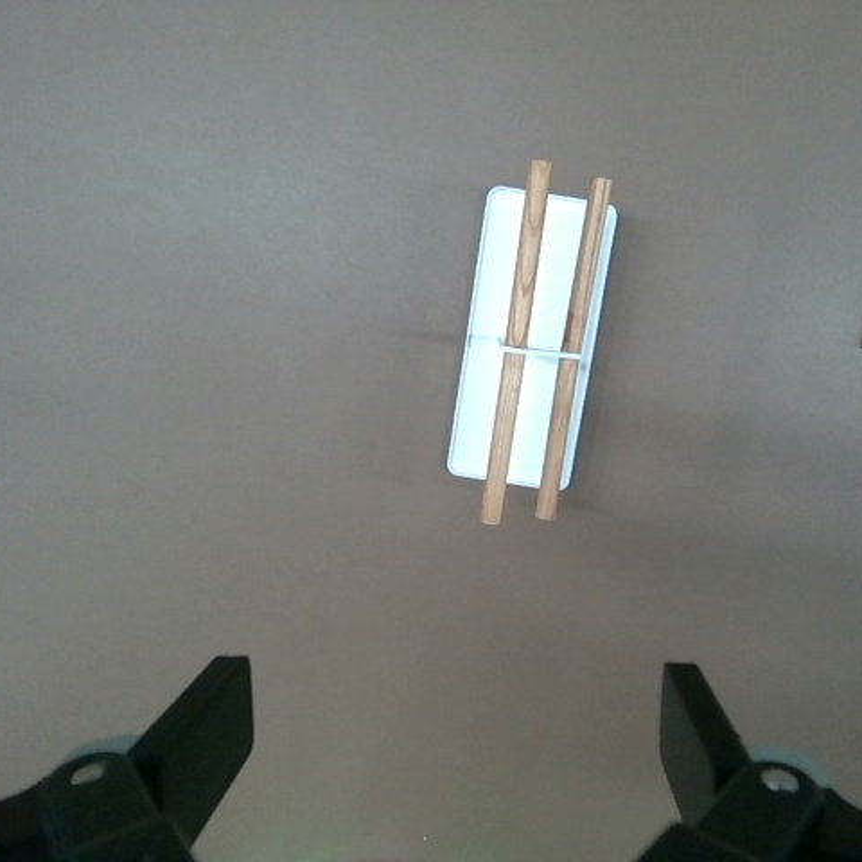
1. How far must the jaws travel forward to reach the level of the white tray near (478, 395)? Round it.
Approximately 17 in.
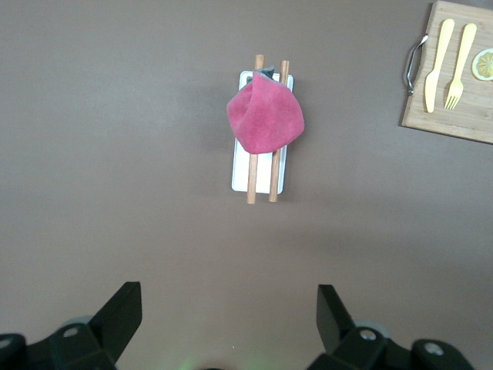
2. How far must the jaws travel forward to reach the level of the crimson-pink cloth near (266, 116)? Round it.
Approximately 12 in.
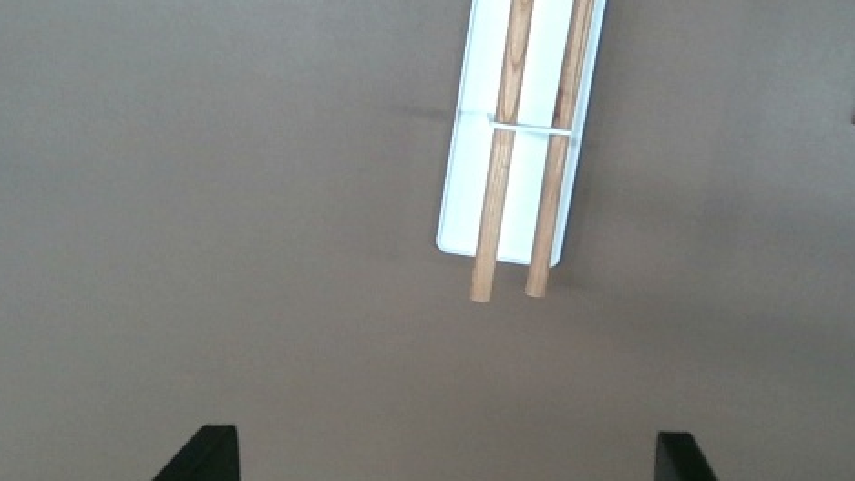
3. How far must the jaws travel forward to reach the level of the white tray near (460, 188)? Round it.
Approximately 17 in.
